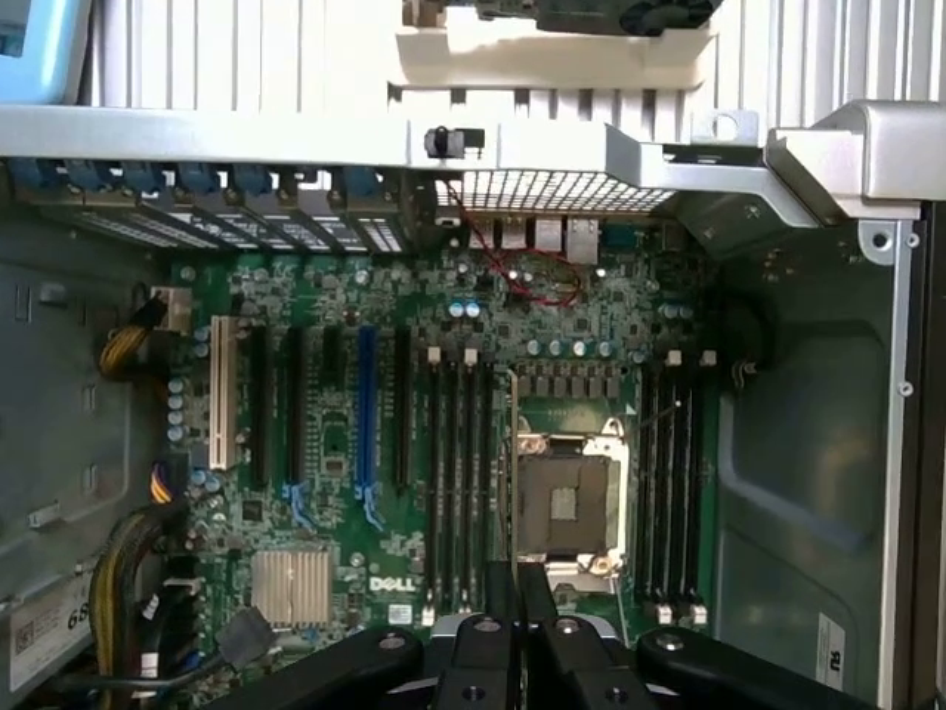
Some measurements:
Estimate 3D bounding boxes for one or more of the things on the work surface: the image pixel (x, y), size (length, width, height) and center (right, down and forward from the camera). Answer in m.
1. beige plastic part: [223, 343], [0.083, 0.013, 0.019], [-0.140, 0.022, 0.330] m
2. beige plastic part: [467, 52], [0.192, 0.030, 0.034], [0.048, -0.180, 0.344] m

